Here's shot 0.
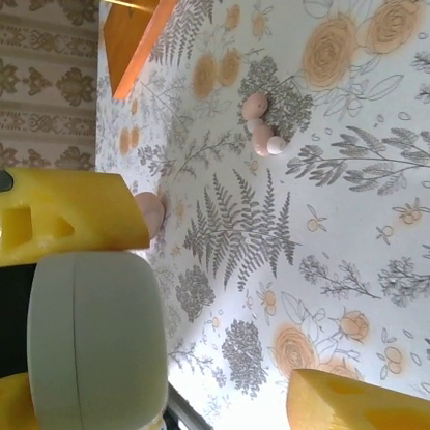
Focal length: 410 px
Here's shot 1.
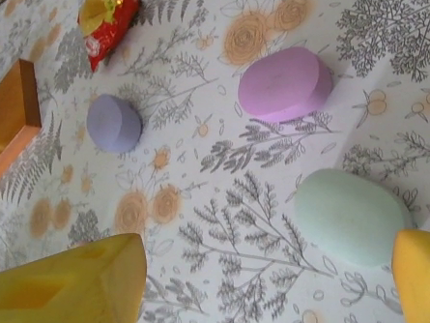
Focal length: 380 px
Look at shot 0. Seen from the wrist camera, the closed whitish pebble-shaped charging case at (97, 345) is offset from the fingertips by 1.3 centimetres left.
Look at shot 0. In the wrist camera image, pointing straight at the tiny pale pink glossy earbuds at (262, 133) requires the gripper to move up.
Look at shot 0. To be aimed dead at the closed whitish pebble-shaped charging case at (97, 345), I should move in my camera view up.
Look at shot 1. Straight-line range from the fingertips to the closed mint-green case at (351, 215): 9.8 centimetres.
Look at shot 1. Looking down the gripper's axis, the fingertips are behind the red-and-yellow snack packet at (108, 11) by 31.7 centimetres.
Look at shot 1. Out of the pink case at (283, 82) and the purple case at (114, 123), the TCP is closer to the pink case.
